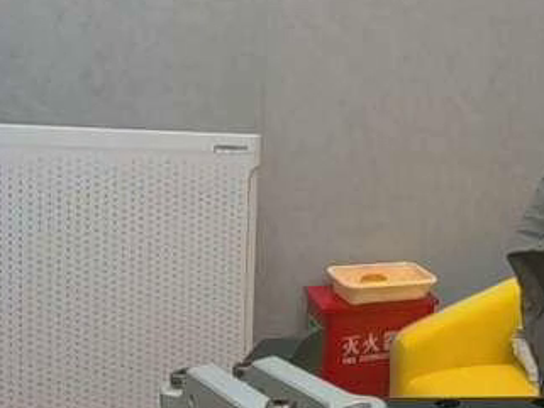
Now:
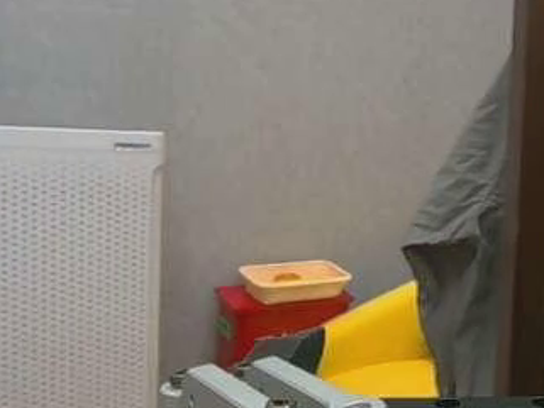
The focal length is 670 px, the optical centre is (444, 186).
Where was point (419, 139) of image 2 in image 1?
[505, 142]
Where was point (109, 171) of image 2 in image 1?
[210, 173]
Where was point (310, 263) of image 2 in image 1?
[397, 264]
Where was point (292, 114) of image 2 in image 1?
[380, 117]
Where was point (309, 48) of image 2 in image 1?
[397, 51]
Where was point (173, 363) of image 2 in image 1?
hidden
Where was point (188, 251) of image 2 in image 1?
[280, 250]
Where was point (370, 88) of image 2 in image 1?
[456, 91]
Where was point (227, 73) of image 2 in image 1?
[319, 77]
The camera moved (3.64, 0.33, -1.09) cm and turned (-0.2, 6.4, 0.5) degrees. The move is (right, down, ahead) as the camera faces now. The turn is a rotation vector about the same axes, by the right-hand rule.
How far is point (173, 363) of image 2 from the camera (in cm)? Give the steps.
Same point in image 1: hidden, so can't triangulate
Depth ~ 186.3 cm
